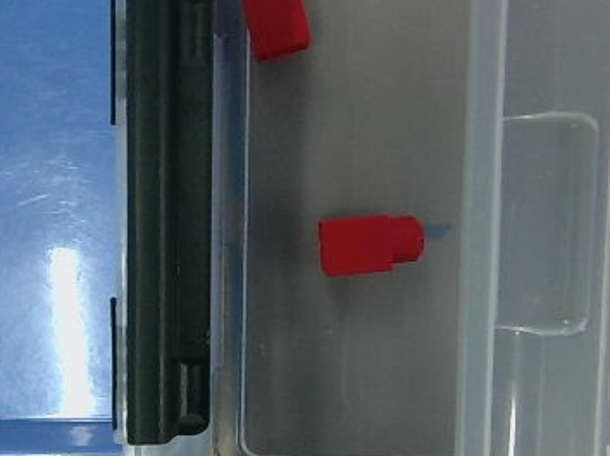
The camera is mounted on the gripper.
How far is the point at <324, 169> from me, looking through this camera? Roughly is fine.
Looks like 19 inches.
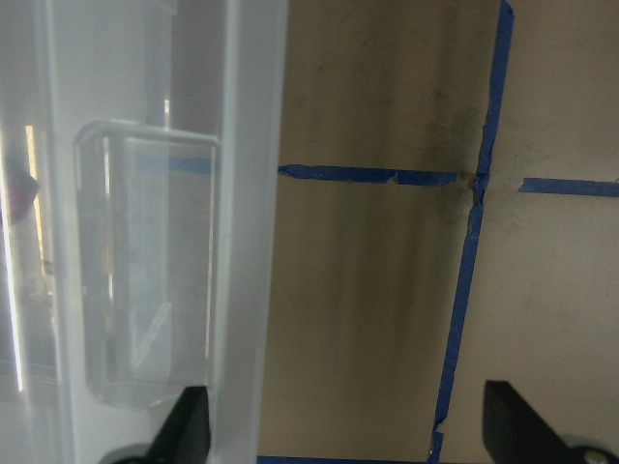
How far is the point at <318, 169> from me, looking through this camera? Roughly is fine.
Looks like 12 inches.
